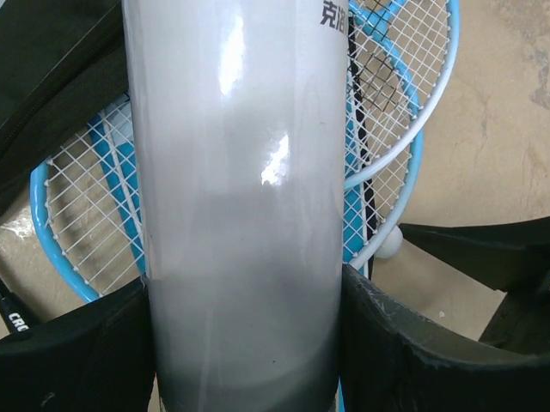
**Question:** To bring the camera into contact with one of the white tube or the black racket shaft, which needs less travel?
a: the white tube
b: the black racket shaft
**Answer:** a: the white tube

**Question:** In a horizontally flipped copy of this image, which side of the black racket shaft would the white tube be on, right or left?
a: left
b: right
**Answer:** a: left

**Question:** With y pointing up, when moving the mouse from the white tube to the black racket shaft, is the vertical offset negative or positive?
a: positive
b: negative
**Answer:** b: negative

**Question:** To bring the white tube toward the black racket shaft, should the gripper drag it rightward in the image?
a: no
b: yes
**Answer:** a: no

**Question:** Starting at the camera, which would the arm touch after the longer straight move, the white tube or the black racket shaft?
a: the white tube
b: the black racket shaft
**Answer:** b: the black racket shaft

